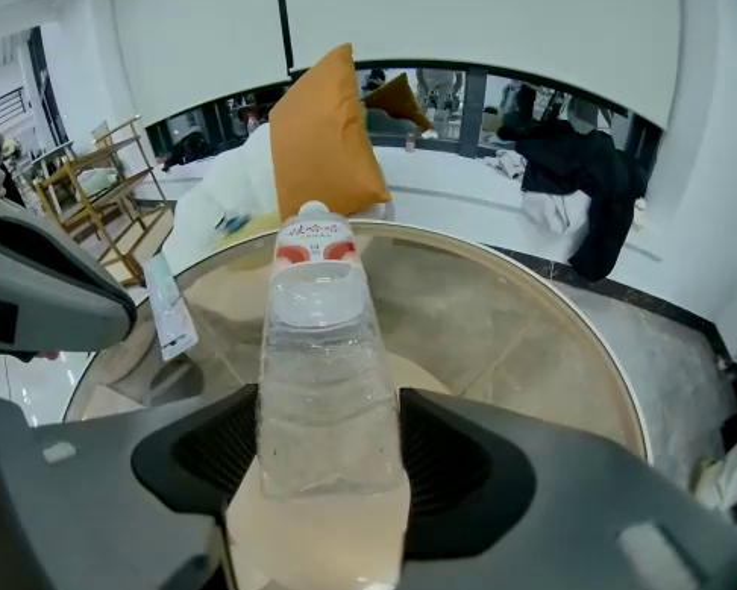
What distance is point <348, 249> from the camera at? Around 4.7 inches
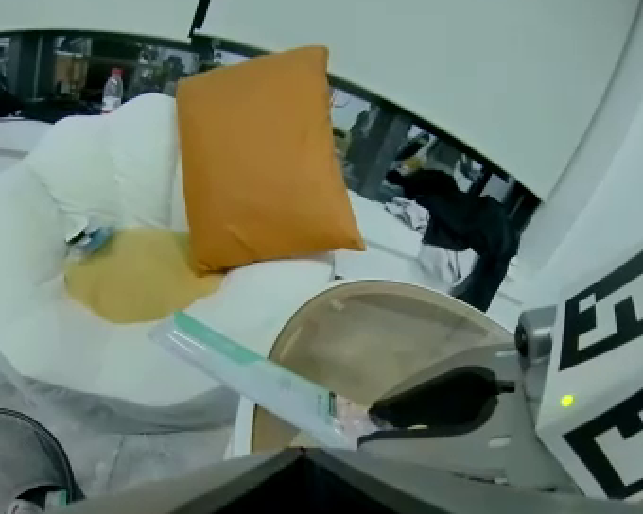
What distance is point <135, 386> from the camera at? Around 15.5 inches
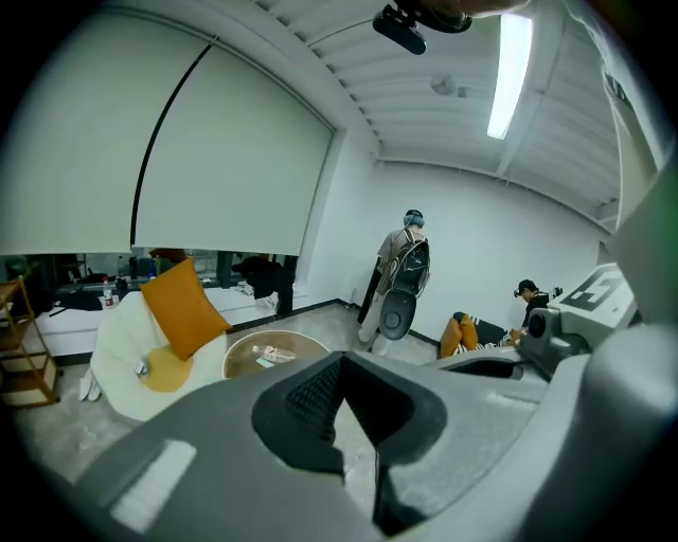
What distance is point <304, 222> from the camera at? Around 76.9 inches
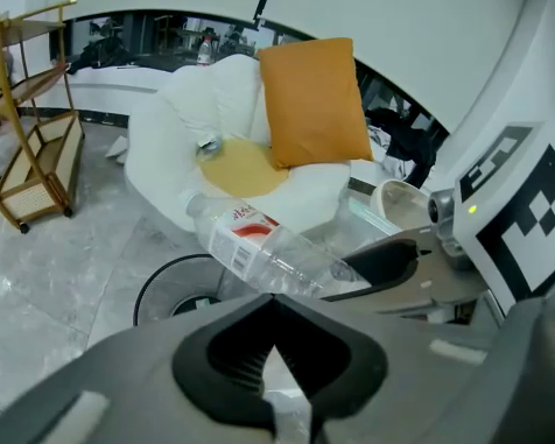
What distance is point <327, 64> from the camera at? Around 19.2 inches
